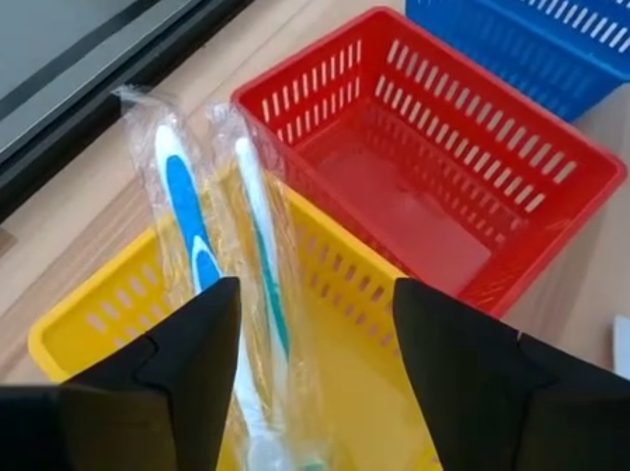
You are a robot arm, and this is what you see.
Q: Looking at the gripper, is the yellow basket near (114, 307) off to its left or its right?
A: In the photo, the yellow basket near (114, 307) is found to the left of the gripper.
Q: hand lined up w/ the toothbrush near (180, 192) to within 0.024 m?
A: No.
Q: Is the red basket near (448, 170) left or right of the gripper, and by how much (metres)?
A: The arm's lateral step to align the jaws with the red basket near (448, 170) is 0.089 m right.
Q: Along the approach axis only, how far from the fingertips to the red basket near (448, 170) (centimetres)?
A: The forward offset of the red basket near (448, 170) from the gripper's fingertips along the gripper's pointing direction is 16.5 cm.
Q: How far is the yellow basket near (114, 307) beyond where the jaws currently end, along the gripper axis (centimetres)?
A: The approach-axis offset between the TCP and the yellow basket near (114, 307) is 6.6 cm.
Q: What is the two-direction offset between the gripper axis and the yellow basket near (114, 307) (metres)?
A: To center the yellow basket near (114, 307) on the tool axis, the gripper moves 0.078 m left and 0.041 m down.
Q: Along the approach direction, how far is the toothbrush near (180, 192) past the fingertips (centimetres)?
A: The remaining forward travel before the fingers are even with the toothbrush near (180, 192) is 7.9 cm.
